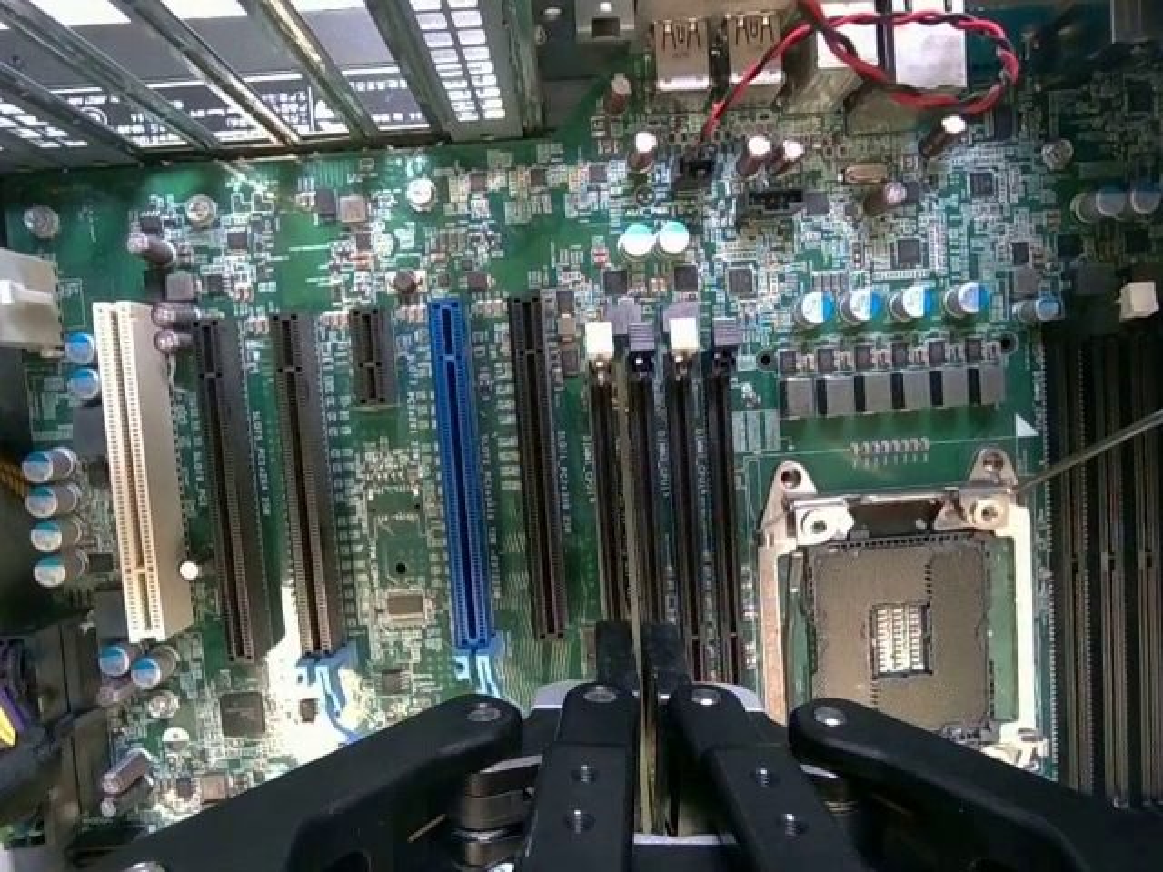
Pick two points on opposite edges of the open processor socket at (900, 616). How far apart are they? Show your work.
Actual span ≈ 7.7 cm
Endpoints: (760, 626), (1032, 607)
Apparent span = sqrt((1032 - 760)^2 + (626 - 607)^2) = 273 px
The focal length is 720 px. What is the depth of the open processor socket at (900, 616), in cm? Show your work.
Distance from the camera = focal length * actual span / apparent span = 720 * 7.7 / 273 = 20.3 cm
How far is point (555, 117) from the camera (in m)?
0.190
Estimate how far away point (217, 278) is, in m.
0.190
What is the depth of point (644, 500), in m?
0.193
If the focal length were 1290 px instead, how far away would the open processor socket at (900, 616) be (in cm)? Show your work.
Distance from the camera = focal length * actual span / apparent span = 1290 * 7.7 / 273 = 36.4 cm
